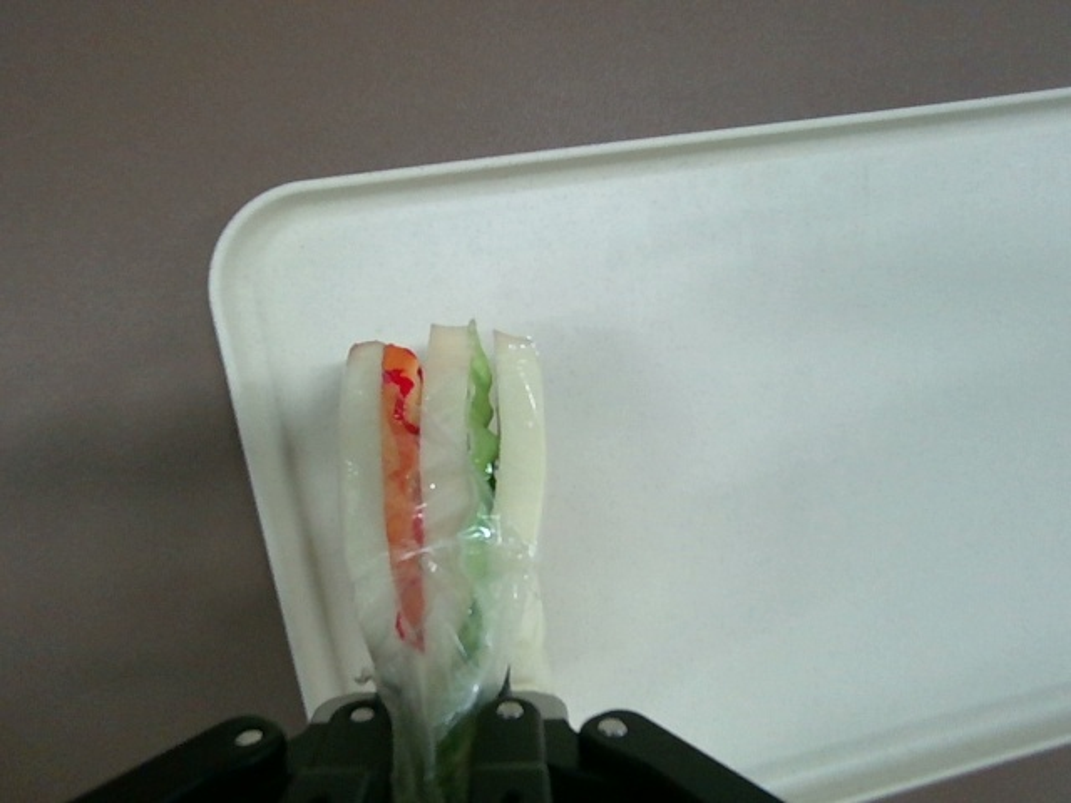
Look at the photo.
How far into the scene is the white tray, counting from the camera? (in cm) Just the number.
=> 25.6
